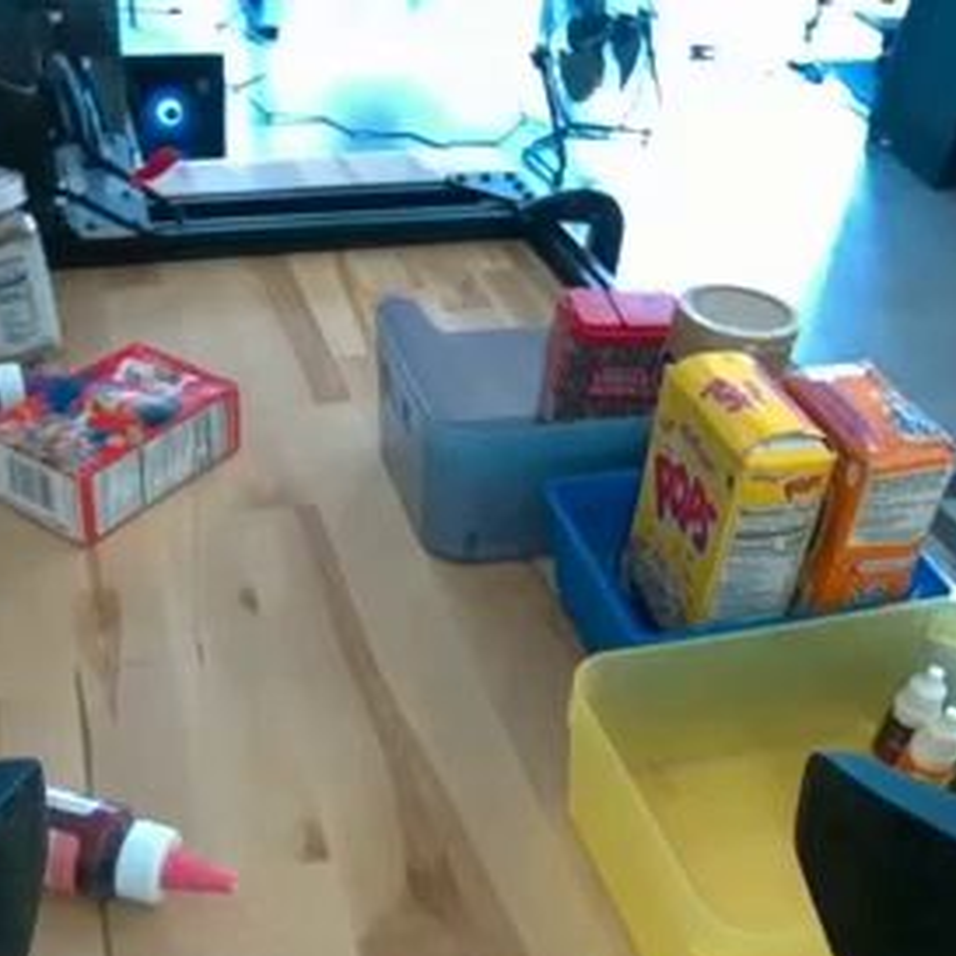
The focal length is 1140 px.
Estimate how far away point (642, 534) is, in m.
0.514
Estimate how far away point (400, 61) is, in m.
3.542
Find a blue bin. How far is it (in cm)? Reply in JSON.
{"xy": [586, 502], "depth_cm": 52.5}
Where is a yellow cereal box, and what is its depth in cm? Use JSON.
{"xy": [737, 456], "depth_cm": 42.9}
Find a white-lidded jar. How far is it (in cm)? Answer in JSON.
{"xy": [5, 257], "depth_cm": 63.9}
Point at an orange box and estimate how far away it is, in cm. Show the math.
Pixel: (891, 442)
Edges: (865, 367), (880, 604)
Apparent size = √((880 − 865)² + (604 − 367)²) = 237 px
Real size ≈ 9.7 cm
Distance = focal length × real size ÷ apparent size = 1140 × 9.7 ÷ 237 = 46.7 cm
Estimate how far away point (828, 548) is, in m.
0.453
